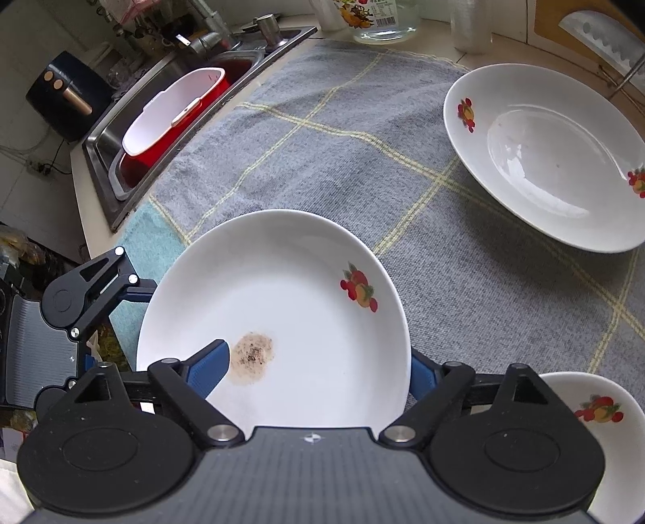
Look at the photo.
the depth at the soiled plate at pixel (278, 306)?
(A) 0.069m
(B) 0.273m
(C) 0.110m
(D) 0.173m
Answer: D
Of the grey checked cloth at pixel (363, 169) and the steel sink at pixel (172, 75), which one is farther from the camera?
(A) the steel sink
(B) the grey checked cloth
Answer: A
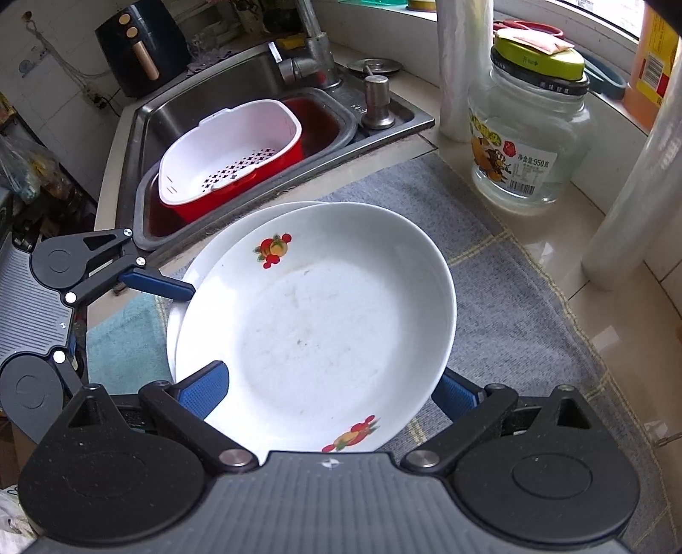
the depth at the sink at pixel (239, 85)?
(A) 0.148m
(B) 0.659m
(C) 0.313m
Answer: B
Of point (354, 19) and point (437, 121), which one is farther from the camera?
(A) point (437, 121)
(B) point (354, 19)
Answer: B
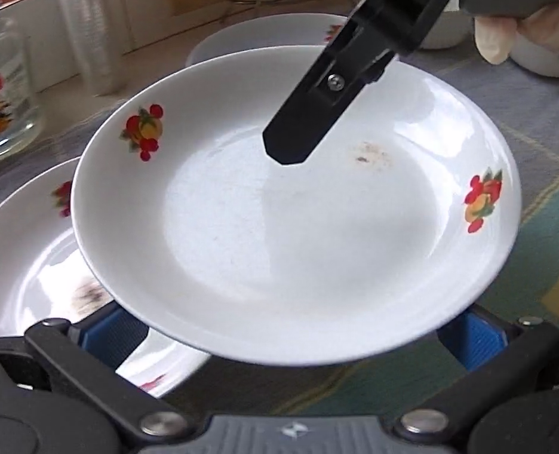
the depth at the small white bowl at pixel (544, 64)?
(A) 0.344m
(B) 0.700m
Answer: A
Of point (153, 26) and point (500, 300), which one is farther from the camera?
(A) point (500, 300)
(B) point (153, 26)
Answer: B
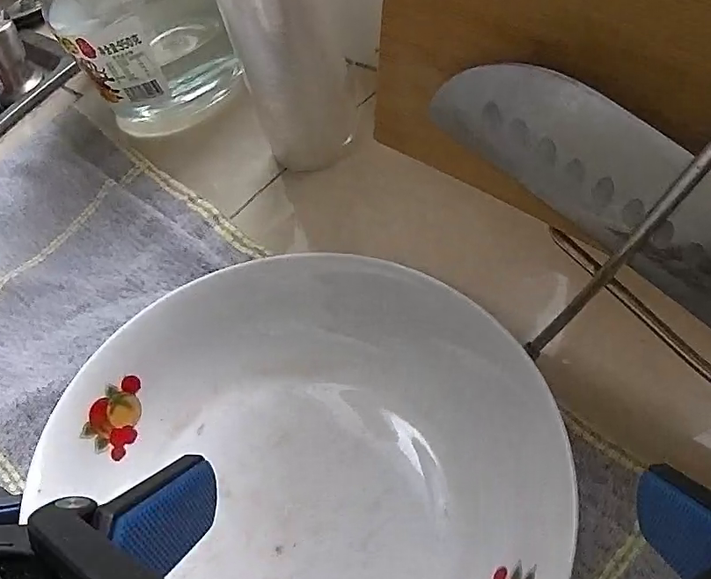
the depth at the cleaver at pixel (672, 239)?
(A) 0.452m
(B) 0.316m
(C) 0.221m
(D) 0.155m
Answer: D
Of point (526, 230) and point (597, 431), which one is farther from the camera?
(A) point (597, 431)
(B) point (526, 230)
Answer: B
